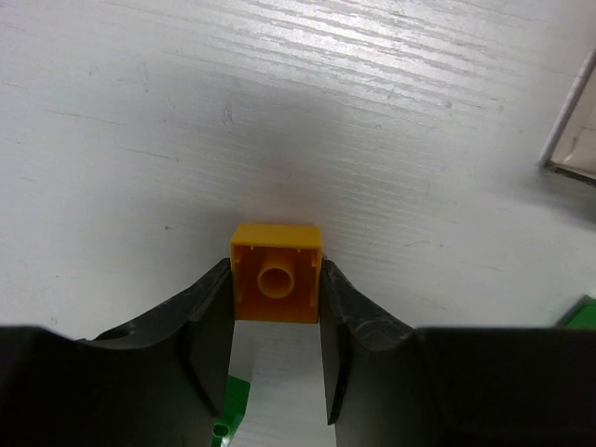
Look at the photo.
- what is distance of the spot at (283,335) to the camera
Options: 302 millimetres | 166 millimetres
- 166 millimetres
- Camera distance of the spot at (150,228)?
Options: 99 millimetres | 150 millimetres | 226 millimetres
- 150 millimetres
- What's the as-the-crow-flies distance from the spot at (412,218) to the spot at (150,228)?
Options: 45 millimetres | 106 millimetres | 69 millimetres | 162 millimetres
- 106 millimetres
